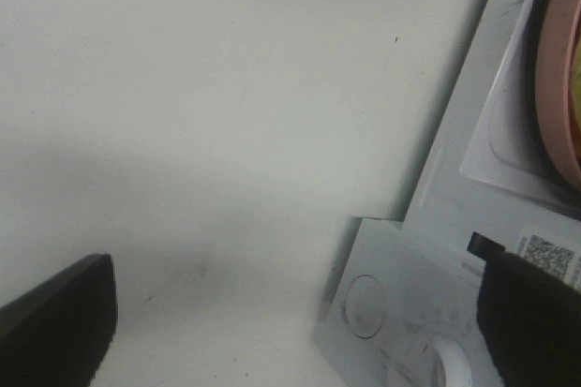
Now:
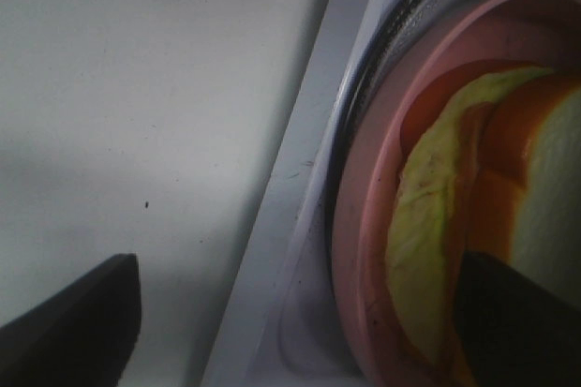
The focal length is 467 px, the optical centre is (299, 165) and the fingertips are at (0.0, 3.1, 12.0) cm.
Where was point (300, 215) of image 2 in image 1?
[513, 34]
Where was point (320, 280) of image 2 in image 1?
[518, 93]
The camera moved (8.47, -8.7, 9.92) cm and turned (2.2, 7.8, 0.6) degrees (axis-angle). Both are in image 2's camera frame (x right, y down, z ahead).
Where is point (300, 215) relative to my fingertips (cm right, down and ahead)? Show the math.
Same point in image 1: (513, 34)
Lens distortion: small
Without the rotation = (513, 34) rotated by (-2.2, -7.8, -0.6) degrees = (437, 57)
Parallax in y = 57 − 215 = -158 px
Pixels from centre = 57 − 165 = -108 px
Depth = (focal length × move down − pixels from centre × move ahead) / parallax = (467 × (-8.7) − (-108) × 9.92) / (-158) = (-4062.9 − (-1071.36)) / (-158) = -2991.54 / (-158) = 18.9 cm
Right of the camera = (x − centre x) × depth / focal length = (300 − 299) × 18.9 / 467 = 0.0 cm
Down from the camera = (y − centre y) × depth / focal length = (215 − 165) × 18.9 / 467 = 2.0 cm
From the fingertips = (right, down, depth) − fingertips = (0.0, 2.0, 18.9) − (0.0, 3.1, 12.0) = (0.0, -1.1, 6.9) cm
Between the fingers? no
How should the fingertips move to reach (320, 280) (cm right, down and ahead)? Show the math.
Same point in image 1: (518, 93)
Lens distortion: small
Without the rotation = (518, 93) rotated by (-2.2, -7.8, -0.6) degrees = (443, 113)
Parallax in y = 113 − 280 = -167 px
Pixels from centre = 113 − 165 = -52 px
Depth = (focal length × move down − pixels from centre × move ahead) / parallax = (467 × (-8.7) − (-52) × 9.92) / (-167) = (-4062.9 − (-515.84)) / (-167) = -3547.06 / (-167) = 21.2 cm
Right of the camera = (x − centre x) × depth / focal length = (320 − 299) × 21.2 / 467 = 1.0 cm
Down from the camera = (y − centre y) × depth / focal length = (280 − 165) × 21.2 / 467 = 5.2 cm
From the fingertips = (right, down, depth) − fingertips = (1.0, 5.2, 21.2) − (0.0, 3.1, 12.0) = (1.0, 2.1, 9.2) cm
Between the fingers? no
